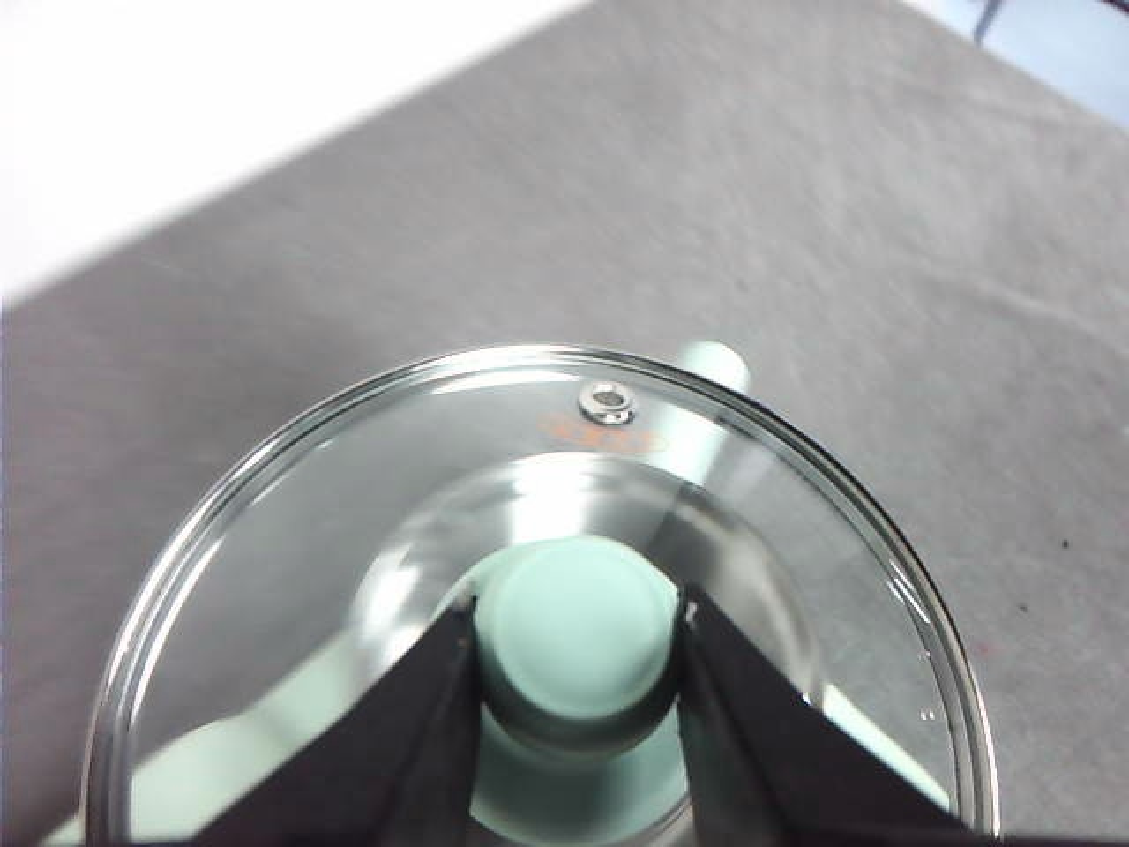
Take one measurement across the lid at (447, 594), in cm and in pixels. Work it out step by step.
Actual size ≈ 15.6 cm
Endpoints: (140, 594), (935, 594)
Size in pixels = 935 - 140 = 795 px
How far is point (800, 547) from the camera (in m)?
0.18
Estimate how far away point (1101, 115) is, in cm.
65.5
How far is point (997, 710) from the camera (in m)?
0.41
